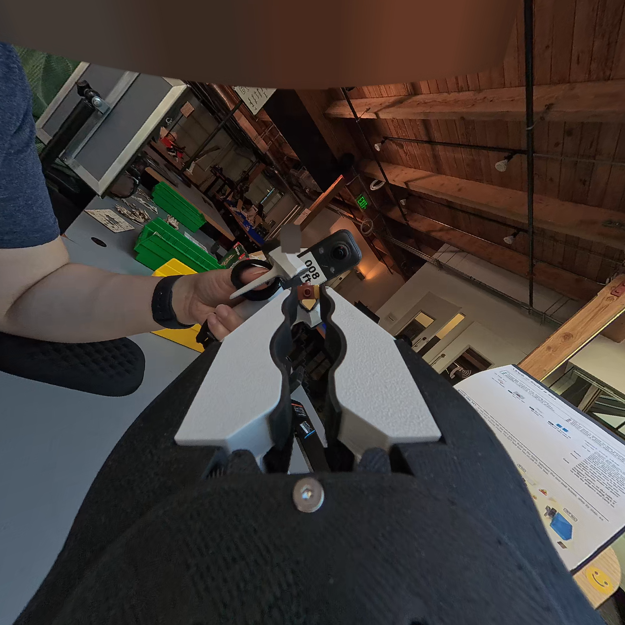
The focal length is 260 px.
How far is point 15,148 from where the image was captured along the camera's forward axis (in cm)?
24.1

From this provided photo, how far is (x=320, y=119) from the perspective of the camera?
15.668ft

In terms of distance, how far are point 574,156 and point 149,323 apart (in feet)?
12.014

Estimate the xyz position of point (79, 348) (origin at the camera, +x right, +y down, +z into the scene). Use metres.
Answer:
(-0.331, 0.051, 0.373)

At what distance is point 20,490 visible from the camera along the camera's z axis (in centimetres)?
23.9

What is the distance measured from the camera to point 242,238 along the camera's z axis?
4.863m

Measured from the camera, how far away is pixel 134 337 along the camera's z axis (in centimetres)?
50.0

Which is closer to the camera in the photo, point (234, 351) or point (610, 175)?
point (234, 351)

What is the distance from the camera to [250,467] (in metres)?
0.057

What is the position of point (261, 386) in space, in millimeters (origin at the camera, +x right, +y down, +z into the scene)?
(-15, 22, 77)

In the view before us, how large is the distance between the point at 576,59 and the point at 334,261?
307.3cm

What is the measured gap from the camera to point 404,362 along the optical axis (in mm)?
86

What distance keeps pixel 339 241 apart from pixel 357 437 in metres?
0.256

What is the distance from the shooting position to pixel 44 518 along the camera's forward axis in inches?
9.32

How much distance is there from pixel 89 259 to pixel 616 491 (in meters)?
1.064

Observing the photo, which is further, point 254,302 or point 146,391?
point 146,391

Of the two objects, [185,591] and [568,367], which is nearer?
[185,591]

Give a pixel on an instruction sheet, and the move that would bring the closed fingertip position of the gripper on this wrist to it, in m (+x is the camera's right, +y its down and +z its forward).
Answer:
(558, 439), offset (0.444, 0.242, 0.319)
